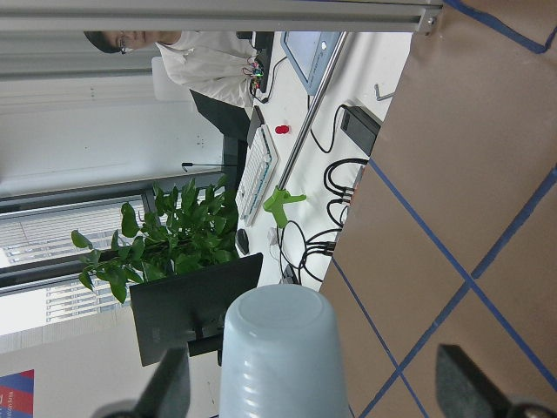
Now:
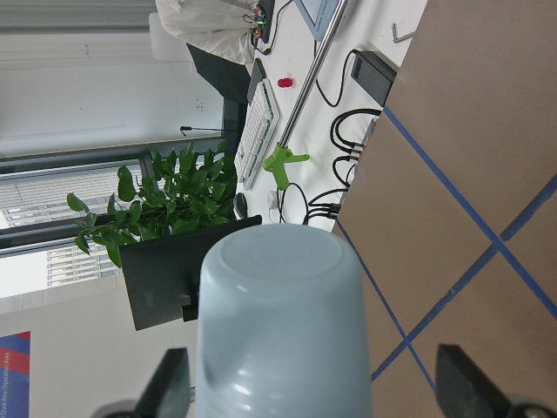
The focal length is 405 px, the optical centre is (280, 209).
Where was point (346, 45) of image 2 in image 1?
[336, 100]
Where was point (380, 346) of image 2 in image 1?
[376, 376]
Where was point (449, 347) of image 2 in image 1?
on the gripper
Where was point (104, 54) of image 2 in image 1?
[108, 96]
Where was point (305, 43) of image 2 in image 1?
[299, 96]
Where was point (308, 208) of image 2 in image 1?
[306, 246]
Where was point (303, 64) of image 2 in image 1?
[298, 114]
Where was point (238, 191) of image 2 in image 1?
[240, 227]
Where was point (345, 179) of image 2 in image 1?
[339, 219]
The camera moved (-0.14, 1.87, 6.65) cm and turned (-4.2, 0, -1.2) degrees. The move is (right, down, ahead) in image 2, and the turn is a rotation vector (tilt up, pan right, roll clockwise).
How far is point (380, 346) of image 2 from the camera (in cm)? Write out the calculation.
In image 1: (376, 376)
Lens distortion: small
With the camera's turn undone = (376, 376) rotated by (4.2, 0, 1.2) degrees = (370, 344)
Disparity in x = 370 - 380 = -10 px
Pixels from centre = 370 - 280 = 90 px
Depth = (focal length * move right - pixels from centre * move ahead) / disparity = (405 * (-0.14) - 90 * 6.65) / (-10) = (-56.7 - 598.5) / (-10) = -655.2 / (-10) = 65.5 cm
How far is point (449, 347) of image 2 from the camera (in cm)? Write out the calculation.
In image 1: it moves with the camera, so can't triangulate
Estimated depth: about 13.8 cm
